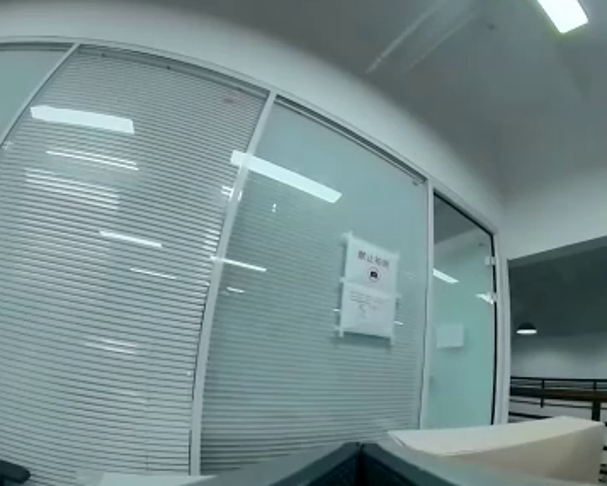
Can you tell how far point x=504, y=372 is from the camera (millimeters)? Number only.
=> 1377
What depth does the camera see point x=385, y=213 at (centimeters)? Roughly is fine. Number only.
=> 137
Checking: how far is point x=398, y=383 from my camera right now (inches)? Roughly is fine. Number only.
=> 42
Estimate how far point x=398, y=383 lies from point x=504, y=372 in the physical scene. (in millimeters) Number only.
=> 1116
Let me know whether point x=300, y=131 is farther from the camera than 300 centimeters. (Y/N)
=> N.
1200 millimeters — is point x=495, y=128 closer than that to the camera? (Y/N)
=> N.
